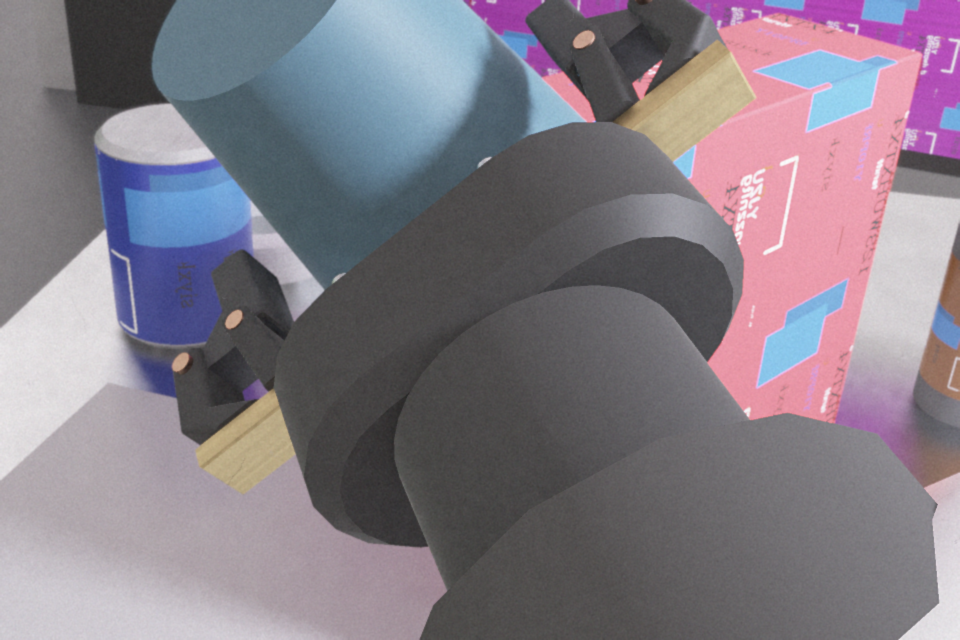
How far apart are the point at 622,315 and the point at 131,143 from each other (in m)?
0.442

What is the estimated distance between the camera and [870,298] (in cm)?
70.4

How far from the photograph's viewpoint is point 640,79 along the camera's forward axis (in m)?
0.369

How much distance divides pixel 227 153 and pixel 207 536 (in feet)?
0.939

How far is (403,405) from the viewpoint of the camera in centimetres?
19.5

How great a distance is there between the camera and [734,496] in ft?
0.449

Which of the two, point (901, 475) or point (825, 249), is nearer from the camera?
point (901, 475)

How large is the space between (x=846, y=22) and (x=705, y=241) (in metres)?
0.526

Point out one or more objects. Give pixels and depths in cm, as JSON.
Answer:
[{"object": "can", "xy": [166, 225], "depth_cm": 58.1}]

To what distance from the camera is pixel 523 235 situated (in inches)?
7.53

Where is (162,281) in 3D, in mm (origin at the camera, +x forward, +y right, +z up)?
(597, -159, 19)

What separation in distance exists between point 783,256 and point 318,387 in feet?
0.775

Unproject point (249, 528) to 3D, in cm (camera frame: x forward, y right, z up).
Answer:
(50.0, -9.7, -8.8)

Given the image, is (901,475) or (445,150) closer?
(901,475)

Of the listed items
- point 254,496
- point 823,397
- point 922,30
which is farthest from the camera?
point 922,30

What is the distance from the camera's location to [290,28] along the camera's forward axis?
227mm

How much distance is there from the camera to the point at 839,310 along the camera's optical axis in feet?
1.456

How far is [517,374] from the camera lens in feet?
0.574
